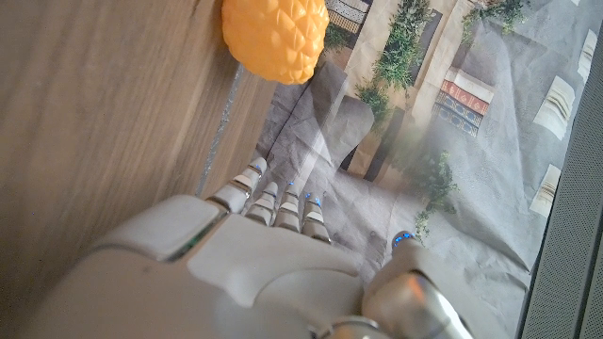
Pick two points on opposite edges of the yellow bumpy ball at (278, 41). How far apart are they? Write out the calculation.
Real span: about 8.8 cm
Edges: (225, 41), (322, 41)
Apparent span = 322 - 225 = 97 px
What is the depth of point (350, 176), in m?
0.56
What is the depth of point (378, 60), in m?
0.54
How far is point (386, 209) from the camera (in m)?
0.56
